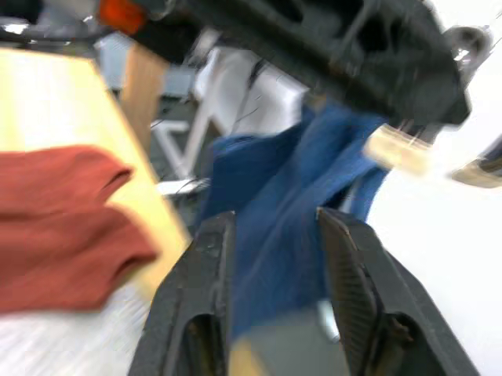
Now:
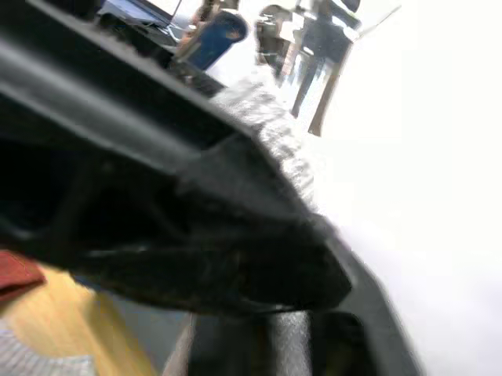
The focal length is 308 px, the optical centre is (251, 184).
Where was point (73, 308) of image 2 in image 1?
[152, 281]
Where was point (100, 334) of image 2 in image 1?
hidden
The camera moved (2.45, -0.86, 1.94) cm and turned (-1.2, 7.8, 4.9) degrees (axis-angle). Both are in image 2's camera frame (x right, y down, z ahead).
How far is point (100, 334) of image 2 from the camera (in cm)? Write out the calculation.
Match in image 1: hidden, so can't triangulate
Depth by eye ≈ 23.3 cm
